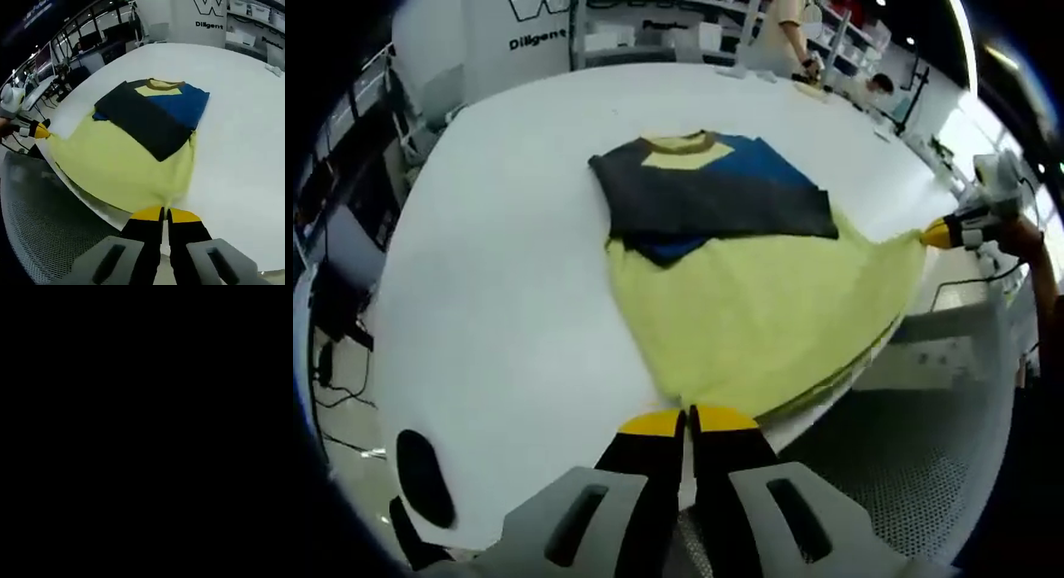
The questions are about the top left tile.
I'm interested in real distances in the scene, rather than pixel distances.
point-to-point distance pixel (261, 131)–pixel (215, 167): 17.4 cm
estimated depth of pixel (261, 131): 20.9 cm
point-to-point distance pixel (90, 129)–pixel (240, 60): 86.9 cm
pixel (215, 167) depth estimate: 20.0 cm
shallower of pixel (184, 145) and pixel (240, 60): pixel (184, 145)
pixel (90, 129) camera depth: 34.5 cm
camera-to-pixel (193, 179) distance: 20.1 cm
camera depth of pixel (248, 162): 18.3 cm
